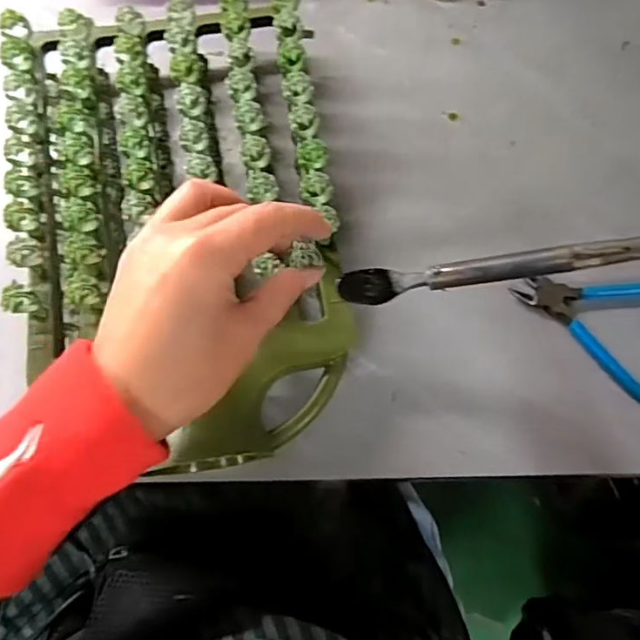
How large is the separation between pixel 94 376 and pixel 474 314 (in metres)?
0.262

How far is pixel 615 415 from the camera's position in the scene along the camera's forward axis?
0.393 m

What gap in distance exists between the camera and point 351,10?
48.0cm

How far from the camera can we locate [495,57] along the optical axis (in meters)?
0.472

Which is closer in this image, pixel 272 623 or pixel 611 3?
pixel 272 623

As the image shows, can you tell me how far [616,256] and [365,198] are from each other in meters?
0.189

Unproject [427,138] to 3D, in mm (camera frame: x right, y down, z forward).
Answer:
(85, -146, 451)

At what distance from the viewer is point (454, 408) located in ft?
1.300

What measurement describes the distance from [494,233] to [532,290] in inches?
1.93

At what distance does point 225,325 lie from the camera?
0.253 meters

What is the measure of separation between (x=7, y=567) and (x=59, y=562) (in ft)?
0.975

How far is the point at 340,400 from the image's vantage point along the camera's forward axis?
391 millimetres

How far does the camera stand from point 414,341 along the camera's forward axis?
39.7 centimetres

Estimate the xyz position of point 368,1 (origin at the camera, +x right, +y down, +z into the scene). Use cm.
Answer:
(4.2, -27.7, 48.5)

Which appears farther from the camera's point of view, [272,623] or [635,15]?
[635,15]

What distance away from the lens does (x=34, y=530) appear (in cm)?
22.3

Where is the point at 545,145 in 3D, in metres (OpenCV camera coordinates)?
(0.179, -0.140, 0.452)

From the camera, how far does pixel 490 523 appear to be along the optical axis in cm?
110.4

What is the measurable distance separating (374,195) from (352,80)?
0.356 ft

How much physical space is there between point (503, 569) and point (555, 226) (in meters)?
0.876

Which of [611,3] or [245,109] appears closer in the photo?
[245,109]
